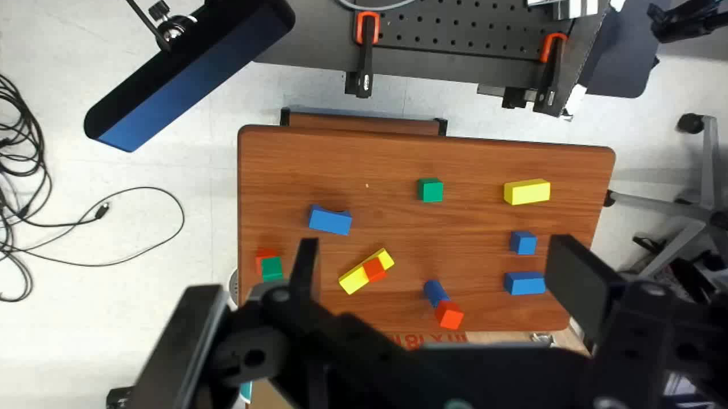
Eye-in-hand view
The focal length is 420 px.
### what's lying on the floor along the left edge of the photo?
a tangle of black cable

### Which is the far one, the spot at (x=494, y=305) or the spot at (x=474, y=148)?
The spot at (x=494, y=305), by depth.

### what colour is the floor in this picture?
the floor is white or very light grey.

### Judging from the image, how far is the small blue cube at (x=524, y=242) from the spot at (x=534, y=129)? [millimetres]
About 864 millimetres.

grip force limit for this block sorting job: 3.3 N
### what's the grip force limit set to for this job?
3.3 N

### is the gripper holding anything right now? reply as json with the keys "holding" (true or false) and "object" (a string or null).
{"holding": false, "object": null}

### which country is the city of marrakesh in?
marrakesh is in morocco.

